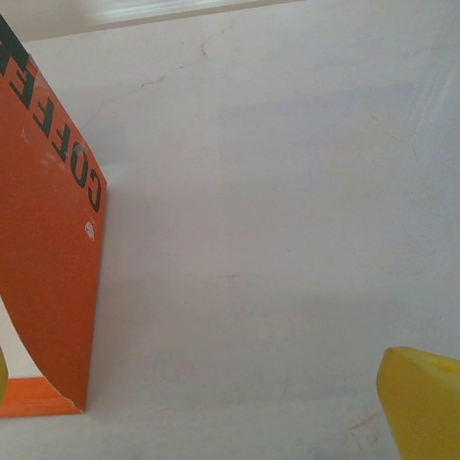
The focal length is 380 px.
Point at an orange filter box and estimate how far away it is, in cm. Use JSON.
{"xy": [39, 240], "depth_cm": 13.9}
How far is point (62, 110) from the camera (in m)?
0.182
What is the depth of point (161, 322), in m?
0.174
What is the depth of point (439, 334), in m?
0.156
